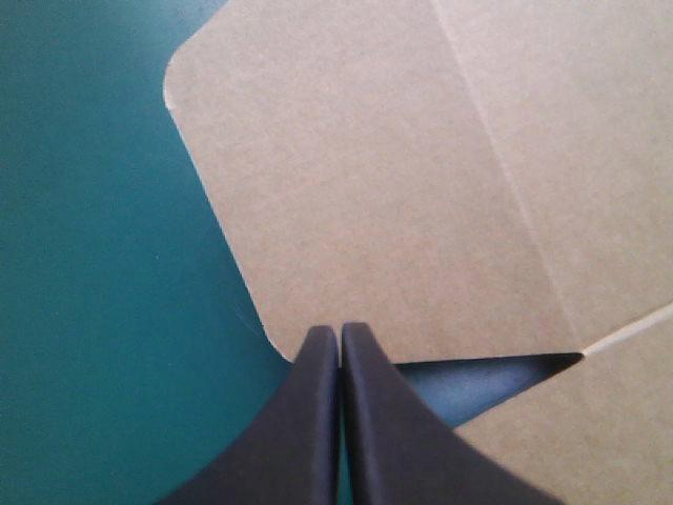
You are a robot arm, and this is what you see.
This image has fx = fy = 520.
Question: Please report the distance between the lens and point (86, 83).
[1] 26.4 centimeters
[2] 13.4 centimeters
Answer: [1] 26.4 centimeters

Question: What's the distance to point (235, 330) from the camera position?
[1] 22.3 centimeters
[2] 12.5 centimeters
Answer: [1] 22.3 centimeters

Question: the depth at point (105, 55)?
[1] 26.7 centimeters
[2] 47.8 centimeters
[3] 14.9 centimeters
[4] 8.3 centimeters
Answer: [1] 26.7 centimeters

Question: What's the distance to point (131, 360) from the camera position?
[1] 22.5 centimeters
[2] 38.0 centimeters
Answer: [1] 22.5 centimeters

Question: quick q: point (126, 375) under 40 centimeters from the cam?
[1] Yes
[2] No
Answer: [1] Yes

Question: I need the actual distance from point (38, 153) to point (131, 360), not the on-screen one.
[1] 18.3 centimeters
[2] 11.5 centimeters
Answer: [2] 11.5 centimeters

